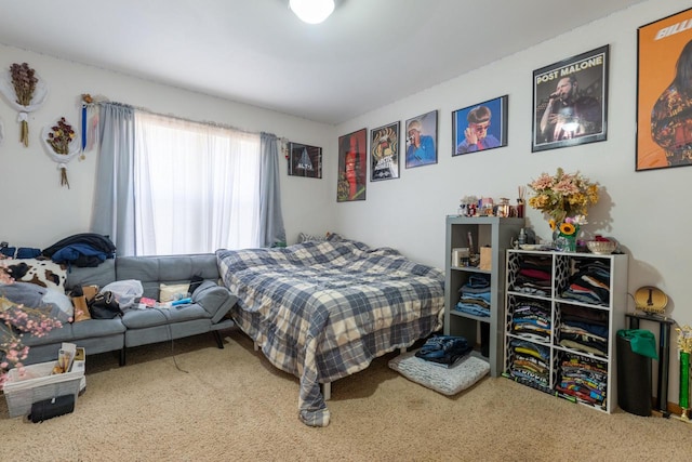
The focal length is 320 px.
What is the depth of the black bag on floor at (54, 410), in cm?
188.8
